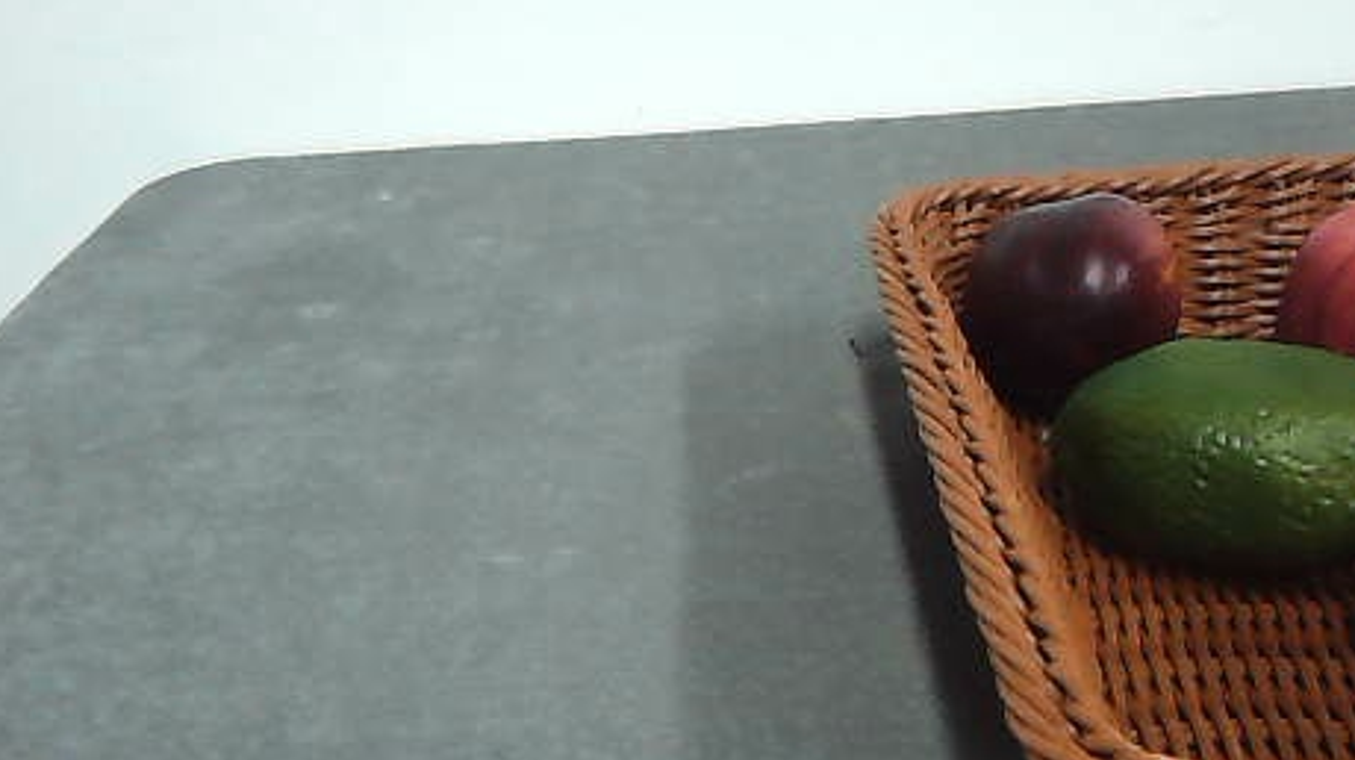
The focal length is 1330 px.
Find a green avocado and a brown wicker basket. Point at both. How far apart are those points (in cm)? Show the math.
Green avocado: at (1209, 455), depth ≈ 29.6 cm
Brown wicker basket: at (1209, 720), depth ≈ 28.3 cm
Gap in the image plane ≈ 5.7 cm
Depth gap = 29.6 - 28.3 = 1.3 cm
Distance = sqrt(gap in the image plane^2 + depth gap^2) = sqrt(5.7^2 + 1.3^2) = 5.8 cm
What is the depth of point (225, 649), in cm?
34.6
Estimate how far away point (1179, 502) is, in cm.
30.1
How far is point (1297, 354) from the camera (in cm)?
30.7
